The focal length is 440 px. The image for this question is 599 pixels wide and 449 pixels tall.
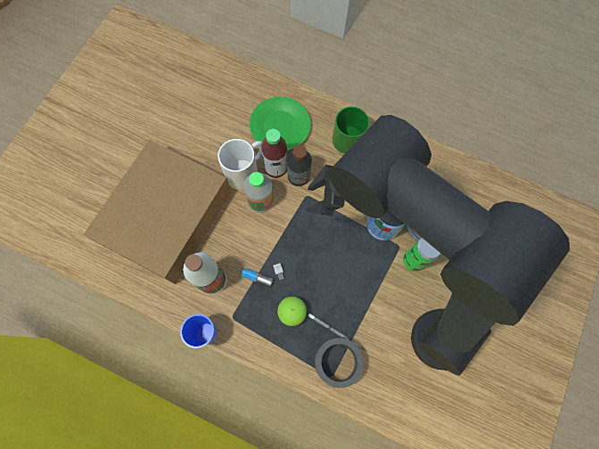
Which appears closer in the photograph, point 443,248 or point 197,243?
point 443,248

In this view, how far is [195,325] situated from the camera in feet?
3.079

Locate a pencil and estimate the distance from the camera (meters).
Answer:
(334, 330), 0.963 meters

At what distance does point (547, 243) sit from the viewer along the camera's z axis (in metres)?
0.468

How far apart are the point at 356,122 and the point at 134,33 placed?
65.5cm

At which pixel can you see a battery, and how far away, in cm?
(257,277), 98.0 cm

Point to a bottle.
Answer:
[274, 154]

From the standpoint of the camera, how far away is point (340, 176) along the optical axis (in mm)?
592

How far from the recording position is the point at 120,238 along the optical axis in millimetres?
932

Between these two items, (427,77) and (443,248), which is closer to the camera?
(443,248)

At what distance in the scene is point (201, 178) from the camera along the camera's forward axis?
3.195ft

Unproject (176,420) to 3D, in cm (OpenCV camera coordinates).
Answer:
(-39.1, 62.7, 139.7)

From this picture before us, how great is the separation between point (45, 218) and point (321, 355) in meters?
0.715

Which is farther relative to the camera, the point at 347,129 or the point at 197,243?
the point at 347,129

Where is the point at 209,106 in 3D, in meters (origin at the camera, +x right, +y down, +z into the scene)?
(-0.233, -0.305, 1.127)

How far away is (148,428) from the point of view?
1193 mm

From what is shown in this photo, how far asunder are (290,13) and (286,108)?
1.215m

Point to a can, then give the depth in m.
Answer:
[420,256], 0.895 m

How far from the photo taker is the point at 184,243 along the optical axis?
0.931 meters

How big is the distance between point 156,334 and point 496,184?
4.256 ft

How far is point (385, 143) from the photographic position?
22.43 inches
